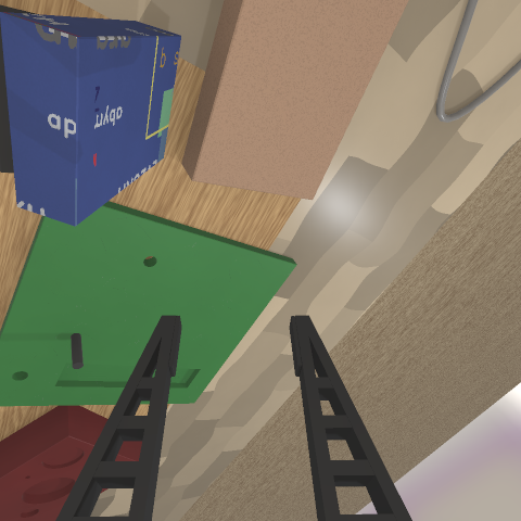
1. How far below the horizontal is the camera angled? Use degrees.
44
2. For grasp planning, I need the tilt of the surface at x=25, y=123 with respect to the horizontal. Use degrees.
34
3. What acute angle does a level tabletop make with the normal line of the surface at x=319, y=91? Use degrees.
90
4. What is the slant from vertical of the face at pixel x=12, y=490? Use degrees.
90
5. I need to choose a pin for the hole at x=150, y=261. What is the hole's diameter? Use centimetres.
1
